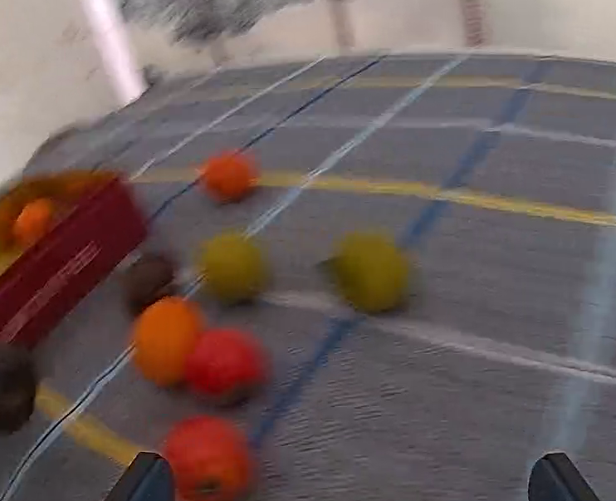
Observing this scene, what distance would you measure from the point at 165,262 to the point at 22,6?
1.867 metres

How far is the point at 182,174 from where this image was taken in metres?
0.443

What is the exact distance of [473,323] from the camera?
0.679 feet

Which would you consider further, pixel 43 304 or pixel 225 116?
pixel 225 116

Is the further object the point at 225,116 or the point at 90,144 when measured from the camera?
the point at 90,144

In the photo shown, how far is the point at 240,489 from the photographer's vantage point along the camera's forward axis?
0.159 m

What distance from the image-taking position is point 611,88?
0.400 meters

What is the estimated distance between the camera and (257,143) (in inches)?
17.92

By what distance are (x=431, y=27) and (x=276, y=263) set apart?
89.7 cm

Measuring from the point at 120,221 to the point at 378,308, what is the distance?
8.06 inches

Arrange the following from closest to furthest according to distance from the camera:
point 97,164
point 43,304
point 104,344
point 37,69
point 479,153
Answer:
1. point 104,344
2. point 43,304
3. point 479,153
4. point 97,164
5. point 37,69

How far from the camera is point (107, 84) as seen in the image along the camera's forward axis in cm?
190.3

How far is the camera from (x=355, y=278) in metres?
0.216

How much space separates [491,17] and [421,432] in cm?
89.2

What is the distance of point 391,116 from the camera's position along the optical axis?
43.1 centimetres

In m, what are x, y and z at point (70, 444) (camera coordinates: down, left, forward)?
(0.086, 0.113, 0.209)

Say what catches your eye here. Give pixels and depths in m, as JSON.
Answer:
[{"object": "red tomato", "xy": [207, 460], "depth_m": 0.155}]

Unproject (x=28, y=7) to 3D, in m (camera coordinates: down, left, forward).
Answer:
(-0.941, 1.049, 1.556)
